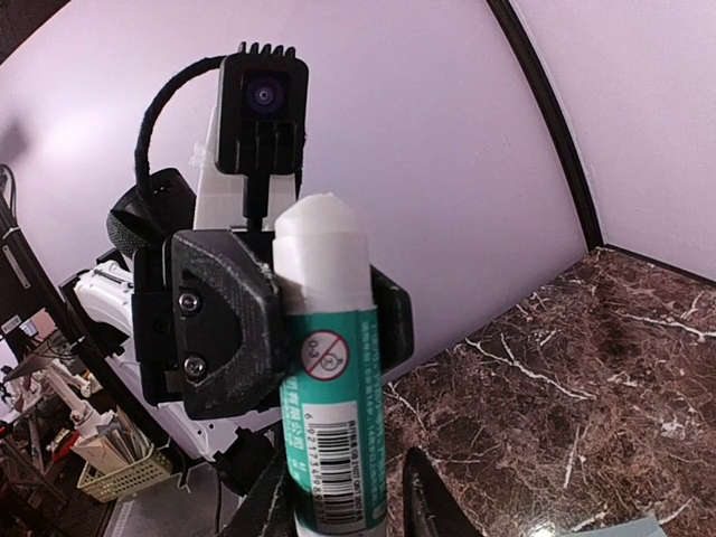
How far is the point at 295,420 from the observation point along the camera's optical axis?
7.5 centimetres

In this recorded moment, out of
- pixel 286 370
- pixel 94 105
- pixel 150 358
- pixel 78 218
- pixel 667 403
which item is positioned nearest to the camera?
pixel 286 370

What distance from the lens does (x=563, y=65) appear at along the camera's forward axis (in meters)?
0.541

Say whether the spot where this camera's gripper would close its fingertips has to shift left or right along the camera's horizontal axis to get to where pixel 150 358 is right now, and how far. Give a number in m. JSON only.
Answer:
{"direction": "left", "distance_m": 0.076}

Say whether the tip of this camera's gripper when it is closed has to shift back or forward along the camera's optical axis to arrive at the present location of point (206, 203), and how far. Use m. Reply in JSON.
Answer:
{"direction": "forward", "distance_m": 0.068}

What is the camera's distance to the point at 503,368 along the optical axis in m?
0.552

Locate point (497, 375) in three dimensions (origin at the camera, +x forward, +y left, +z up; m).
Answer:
(0.545, -0.230, -0.163)

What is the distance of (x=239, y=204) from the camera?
16.4 cm

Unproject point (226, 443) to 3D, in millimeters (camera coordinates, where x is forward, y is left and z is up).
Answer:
(457, 160, -231)

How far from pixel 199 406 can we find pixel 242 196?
0.299ft

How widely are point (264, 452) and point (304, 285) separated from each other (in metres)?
0.488

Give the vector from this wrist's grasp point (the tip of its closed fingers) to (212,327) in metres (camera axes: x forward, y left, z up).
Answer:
(0.025, 0.044, 0.033)

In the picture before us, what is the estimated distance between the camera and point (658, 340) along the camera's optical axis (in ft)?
1.327

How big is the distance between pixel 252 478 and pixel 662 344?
1.940 ft

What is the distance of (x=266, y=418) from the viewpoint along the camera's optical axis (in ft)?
2.360

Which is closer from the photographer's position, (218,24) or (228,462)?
(228,462)

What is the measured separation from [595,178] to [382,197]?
432 millimetres

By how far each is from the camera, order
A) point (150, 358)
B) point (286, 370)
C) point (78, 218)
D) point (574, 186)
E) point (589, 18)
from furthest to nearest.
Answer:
point (574, 186), point (78, 218), point (589, 18), point (150, 358), point (286, 370)

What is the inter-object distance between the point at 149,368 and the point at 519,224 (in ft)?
2.304

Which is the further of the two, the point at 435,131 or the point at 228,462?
the point at 435,131

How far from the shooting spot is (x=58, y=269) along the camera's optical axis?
1.904 ft

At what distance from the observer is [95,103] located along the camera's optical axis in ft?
1.697

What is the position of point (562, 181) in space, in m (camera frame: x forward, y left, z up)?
(0.684, -0.436, 0.178)

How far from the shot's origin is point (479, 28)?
0.584m

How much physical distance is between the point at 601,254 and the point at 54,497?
3.828 meters

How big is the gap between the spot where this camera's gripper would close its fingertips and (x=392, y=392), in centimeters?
58.4

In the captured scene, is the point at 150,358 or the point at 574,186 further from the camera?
the point at 574,186
